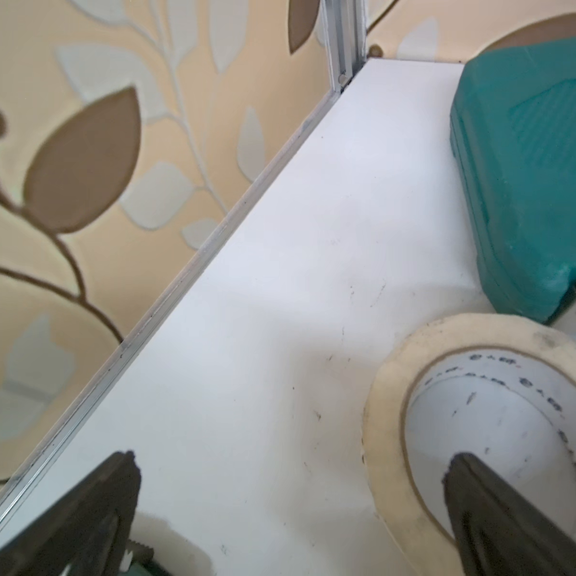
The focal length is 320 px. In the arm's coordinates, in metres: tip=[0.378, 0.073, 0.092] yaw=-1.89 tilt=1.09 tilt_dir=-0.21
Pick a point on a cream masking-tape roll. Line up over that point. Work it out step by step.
Cream masking-tape roll: pixel (487, 385)
Where the gripper would land: (325, 493)
Error right in the image: about 0.090 m
Error up in the image: about 0.046 m
Image right, in the arm's axes = (cos(yaw), sin(yaw)) = (cos(-1.89), sin(-1.89)) = (-0.314, -0.949)
Image up, in the arm's axes = (-sin(yaw), cos(yaw)) = (0.949, -0.314)
Move = error right * image right + error up * image up = 0.090 * (-0.314, -0.949) + 0.046 * (0.949, -0.314) = (0.015, -0.100) m
Target = tip + move = (0.378, 0.073) + (0.015, -0.100) = (0.393, -0.027) m
Length of the move = sqrt(0.015^2 + (-0.100)^2) = 0.101 m
Lined up before the move (within 0.02 m)? 0.101 >= 0.02, so no
